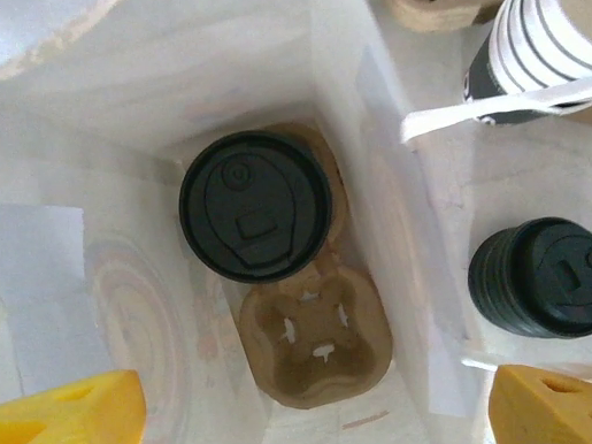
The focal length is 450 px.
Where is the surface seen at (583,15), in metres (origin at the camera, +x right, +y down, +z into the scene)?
(0.136, -0.097, 0.208)

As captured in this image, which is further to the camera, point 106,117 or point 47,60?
point 106,117

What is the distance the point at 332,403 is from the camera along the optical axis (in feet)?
1.122

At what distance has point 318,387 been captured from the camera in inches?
13.61

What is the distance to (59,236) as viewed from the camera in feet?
0.564

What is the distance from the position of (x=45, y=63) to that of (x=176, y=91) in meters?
0.069

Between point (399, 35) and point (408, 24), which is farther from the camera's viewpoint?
point (399, 35)

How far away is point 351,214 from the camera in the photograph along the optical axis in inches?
13.56

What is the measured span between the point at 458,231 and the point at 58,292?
315 mm

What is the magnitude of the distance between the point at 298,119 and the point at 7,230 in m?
0.199

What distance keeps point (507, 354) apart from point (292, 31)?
330 millimetres

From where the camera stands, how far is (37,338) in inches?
5.98

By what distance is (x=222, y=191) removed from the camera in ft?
0.824

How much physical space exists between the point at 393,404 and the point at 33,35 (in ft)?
1.367

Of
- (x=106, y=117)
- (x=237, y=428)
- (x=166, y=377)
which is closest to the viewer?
(x=106, y=117)

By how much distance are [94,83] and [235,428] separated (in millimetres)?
218

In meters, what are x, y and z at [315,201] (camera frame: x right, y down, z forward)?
(0.011, -0.011, 0.251)

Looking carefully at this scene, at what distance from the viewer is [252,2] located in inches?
6.30

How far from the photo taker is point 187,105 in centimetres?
22.6

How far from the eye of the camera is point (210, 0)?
154mm

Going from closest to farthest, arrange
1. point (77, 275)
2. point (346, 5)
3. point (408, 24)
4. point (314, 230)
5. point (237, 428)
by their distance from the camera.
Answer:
point (346, 5), point (77, 275), point (314, 230), point (237, 428), point (408, 24)

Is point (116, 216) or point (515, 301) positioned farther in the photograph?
point (515, 301)

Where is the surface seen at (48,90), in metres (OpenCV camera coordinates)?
(-0.085, -0.045, 0.157)
